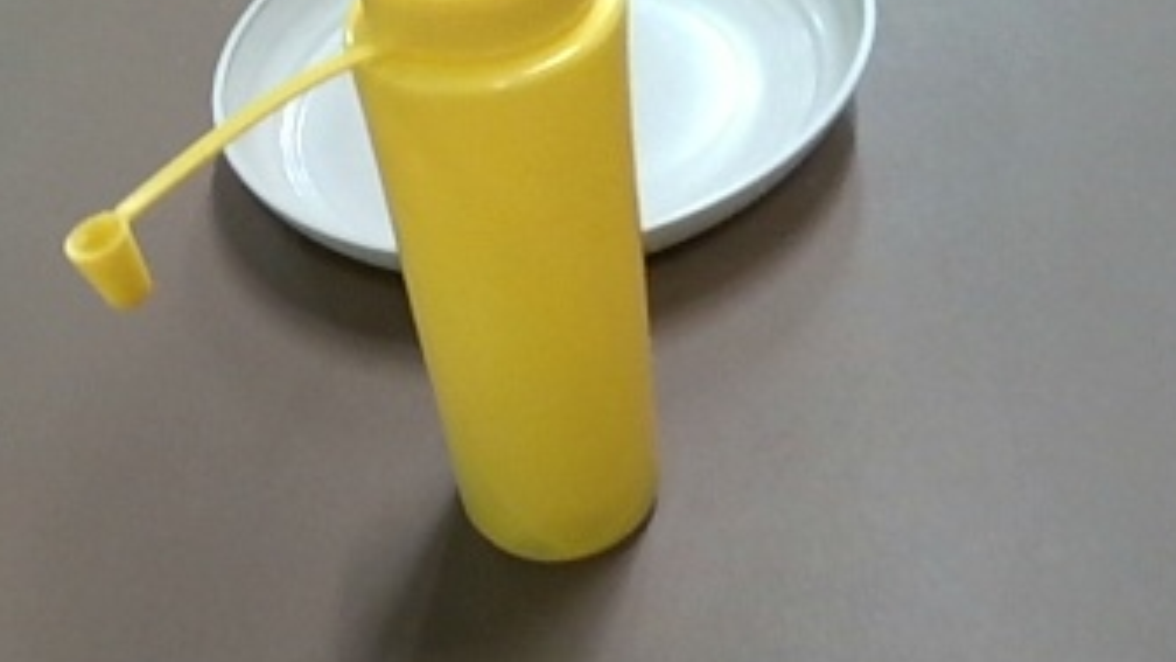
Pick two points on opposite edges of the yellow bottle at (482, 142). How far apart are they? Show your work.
True size ~ 4.3 cm
Edges: (377, 150), (632, 132)
Size in the image = sqrt((632 - 377)**2 + (150 - 132)**2) = 256 px
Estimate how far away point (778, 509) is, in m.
0.31
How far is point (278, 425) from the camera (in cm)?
36.0
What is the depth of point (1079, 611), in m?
0.28
